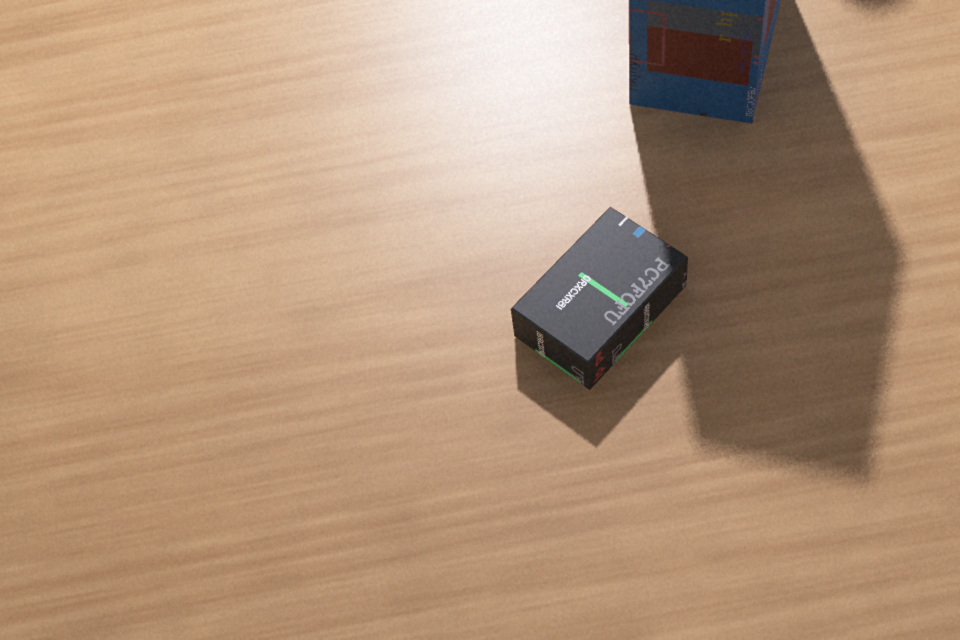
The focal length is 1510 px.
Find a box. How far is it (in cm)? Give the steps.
Location: (599, 297)
Endpoints: (543, 356), (654, 236)
Apparent span = √((654 - 543)² + (356 - 236)²) = 163 px
Physical span ≈ 7.6 cm
Depth = focal length × physical span / apparent span = 1510 × 7.6 / 163 = 70.4 cm
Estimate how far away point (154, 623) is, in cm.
65.4
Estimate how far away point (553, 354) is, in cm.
69.2
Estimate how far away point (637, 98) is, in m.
0.77
